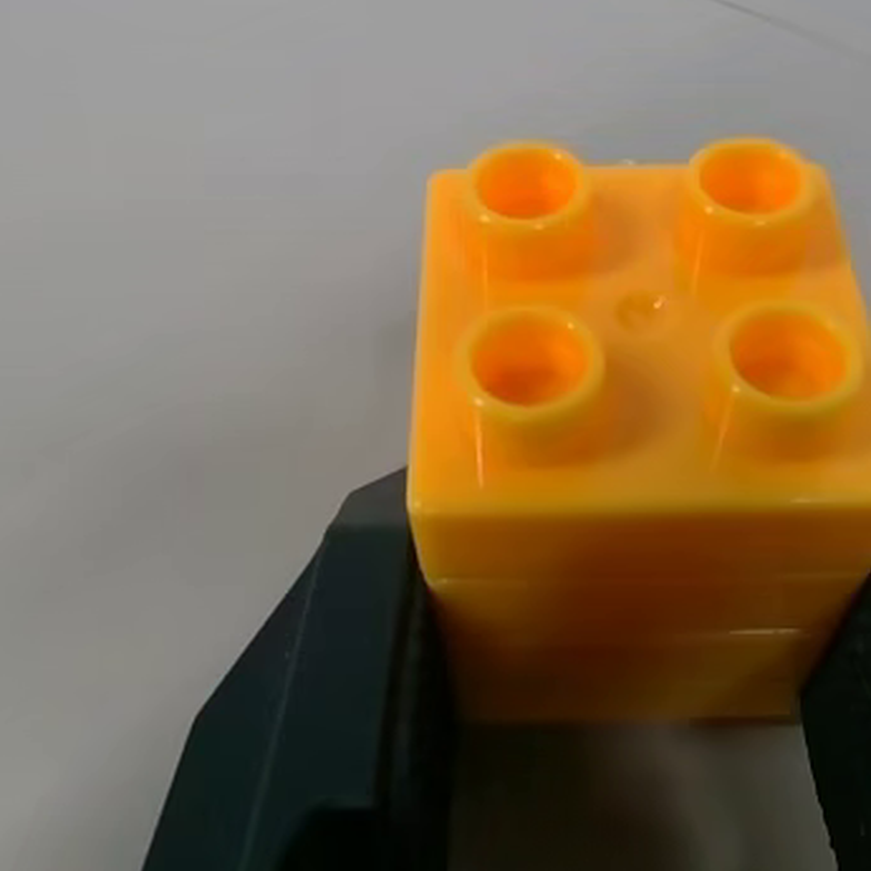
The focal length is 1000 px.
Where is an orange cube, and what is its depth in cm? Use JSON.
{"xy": [660, 463], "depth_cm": 6.6}
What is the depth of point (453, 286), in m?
0.077
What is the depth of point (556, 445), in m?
0.065
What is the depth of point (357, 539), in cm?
7.2
